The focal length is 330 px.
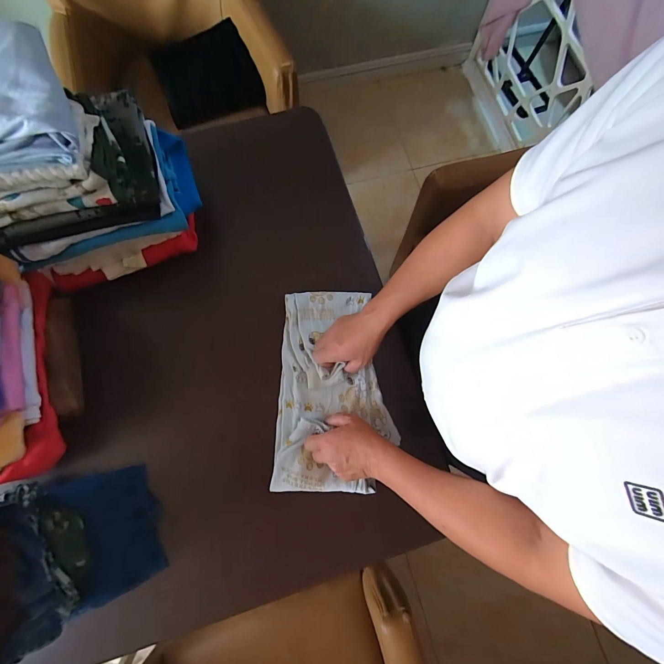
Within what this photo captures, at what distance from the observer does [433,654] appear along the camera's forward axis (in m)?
1.269

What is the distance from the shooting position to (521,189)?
0.365m

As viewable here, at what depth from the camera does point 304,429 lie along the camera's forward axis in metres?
0.596

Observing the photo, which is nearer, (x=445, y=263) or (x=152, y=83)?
(x=445, y=263)

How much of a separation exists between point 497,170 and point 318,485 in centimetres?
96.9

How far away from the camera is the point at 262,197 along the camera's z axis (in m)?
0.804

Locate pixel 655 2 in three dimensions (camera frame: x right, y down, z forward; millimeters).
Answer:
(1038, -1056, 1043)

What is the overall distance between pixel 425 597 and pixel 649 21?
88.21 inches

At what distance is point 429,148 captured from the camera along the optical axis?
2.048 metres

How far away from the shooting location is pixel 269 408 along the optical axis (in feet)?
3.057

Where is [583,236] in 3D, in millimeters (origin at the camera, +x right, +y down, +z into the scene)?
(176, -67, 227)

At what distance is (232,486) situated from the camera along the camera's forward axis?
2.595 ft

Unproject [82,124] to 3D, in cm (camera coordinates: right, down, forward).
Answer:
(-37.5, -31.1, 48.8)

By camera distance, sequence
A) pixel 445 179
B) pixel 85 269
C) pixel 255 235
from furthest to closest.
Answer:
pixel 445 179
pixel 255 235
pixel 85 269

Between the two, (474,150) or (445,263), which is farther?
(474,150)

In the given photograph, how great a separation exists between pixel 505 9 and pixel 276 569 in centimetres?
241.4

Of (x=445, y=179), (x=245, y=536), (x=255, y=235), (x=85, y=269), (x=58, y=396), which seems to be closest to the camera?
(x=58, y=396)

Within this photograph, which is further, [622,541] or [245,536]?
[245,536]

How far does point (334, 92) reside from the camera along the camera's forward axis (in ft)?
5.987

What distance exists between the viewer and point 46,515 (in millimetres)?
529

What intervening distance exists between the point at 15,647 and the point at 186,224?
0.669m

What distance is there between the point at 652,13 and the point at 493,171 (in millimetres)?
818

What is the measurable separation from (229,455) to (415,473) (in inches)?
21.40
